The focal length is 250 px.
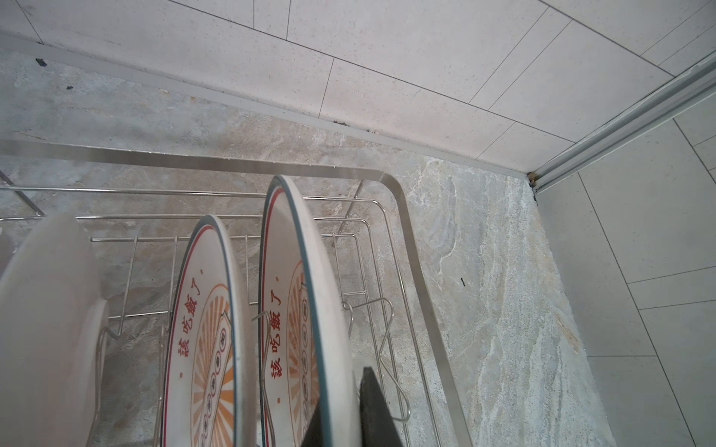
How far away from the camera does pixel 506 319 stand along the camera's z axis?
1.140 ft

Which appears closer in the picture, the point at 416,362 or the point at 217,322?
the point at 217,322

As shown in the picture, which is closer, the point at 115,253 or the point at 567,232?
the point at 115,253

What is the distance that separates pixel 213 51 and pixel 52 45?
0.600 ft

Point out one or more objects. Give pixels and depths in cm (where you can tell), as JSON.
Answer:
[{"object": "back wall", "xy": [387, 77], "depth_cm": 34.5}, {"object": "end plate", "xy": [310, 309]}]

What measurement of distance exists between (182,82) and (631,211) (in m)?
0.681

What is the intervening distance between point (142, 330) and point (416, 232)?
31.7 cm

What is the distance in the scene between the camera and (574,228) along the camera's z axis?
46.7 centimetres

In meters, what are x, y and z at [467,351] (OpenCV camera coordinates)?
(0.152, 0.128, 0.311)

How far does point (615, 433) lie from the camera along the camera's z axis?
0.385m

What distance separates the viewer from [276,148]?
326mm

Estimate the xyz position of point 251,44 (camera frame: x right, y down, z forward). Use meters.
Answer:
(-0.114, -0.225, 0.306)

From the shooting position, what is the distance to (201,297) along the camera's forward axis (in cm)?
18.0

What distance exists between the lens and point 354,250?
0.311 metres

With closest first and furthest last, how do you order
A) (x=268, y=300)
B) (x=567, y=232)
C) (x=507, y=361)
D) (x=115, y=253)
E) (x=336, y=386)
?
(x=336, y=386) → (x=268, y=300) → (x=115, y=253) → (x=507, y=361) → (x=567, y=232)

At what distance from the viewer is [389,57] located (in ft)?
1.056

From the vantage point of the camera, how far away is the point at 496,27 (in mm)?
295

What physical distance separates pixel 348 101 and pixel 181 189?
253 millimetres
